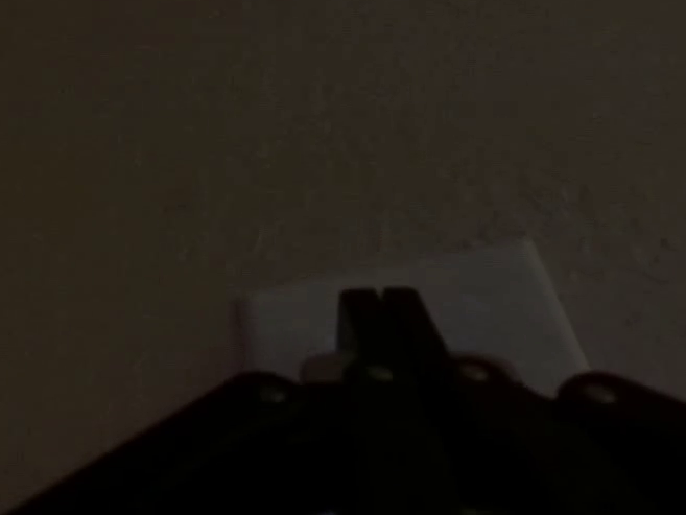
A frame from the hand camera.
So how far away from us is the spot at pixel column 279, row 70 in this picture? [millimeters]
About 248 millimeters from the camera.
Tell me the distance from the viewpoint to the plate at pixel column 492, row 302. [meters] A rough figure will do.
Looks like 0.20 meters.
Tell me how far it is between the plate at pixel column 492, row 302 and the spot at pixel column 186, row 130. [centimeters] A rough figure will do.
That's roughly 11 centimeters.
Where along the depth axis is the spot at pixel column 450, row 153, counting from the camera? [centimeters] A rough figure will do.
Somewhere near 22 centimeters.
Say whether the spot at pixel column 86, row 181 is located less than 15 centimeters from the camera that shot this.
no
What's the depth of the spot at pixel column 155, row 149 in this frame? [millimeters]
The spot at pixel column 155, row 149 sits about 237 millimeters away.
